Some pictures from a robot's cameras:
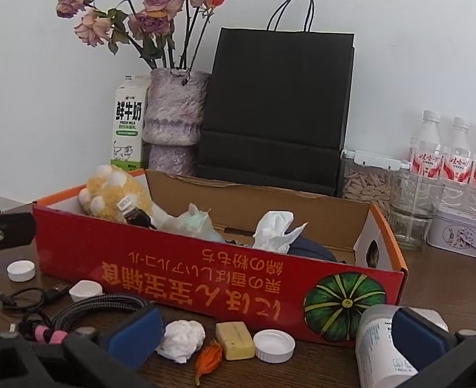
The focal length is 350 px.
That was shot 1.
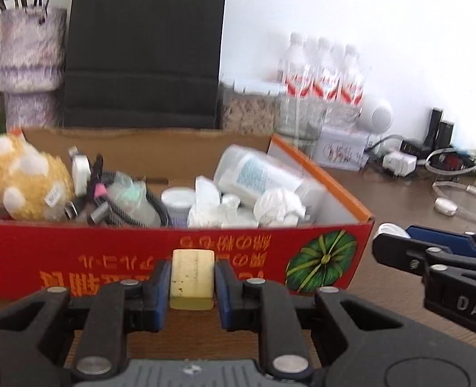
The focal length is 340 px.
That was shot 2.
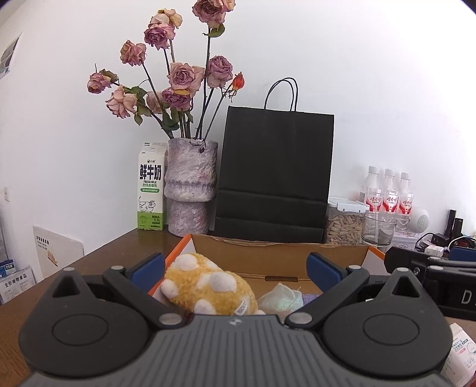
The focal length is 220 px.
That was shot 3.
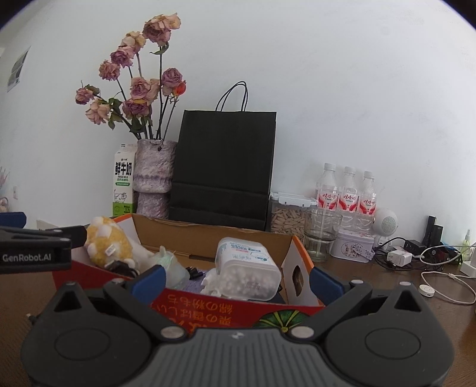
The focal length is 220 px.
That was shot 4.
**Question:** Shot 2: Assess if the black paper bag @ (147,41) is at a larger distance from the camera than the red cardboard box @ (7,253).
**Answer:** Yes

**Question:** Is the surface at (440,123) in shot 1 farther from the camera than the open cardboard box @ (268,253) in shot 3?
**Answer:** Yes

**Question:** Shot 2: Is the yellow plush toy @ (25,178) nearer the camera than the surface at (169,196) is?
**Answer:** Yes

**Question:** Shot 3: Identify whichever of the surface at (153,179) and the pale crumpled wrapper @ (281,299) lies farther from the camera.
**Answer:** The surface at (153,179)

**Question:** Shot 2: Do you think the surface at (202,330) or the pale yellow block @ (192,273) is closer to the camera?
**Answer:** The pale yellow block @ (192,273)

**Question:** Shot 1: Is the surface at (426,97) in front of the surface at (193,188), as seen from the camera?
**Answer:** No

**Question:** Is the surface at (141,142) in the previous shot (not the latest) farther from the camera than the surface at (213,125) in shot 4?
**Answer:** Yes

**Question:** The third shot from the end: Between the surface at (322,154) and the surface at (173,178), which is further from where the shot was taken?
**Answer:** The surface at (322,154)

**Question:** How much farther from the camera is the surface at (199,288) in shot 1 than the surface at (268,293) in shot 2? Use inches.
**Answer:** 6.5 inches

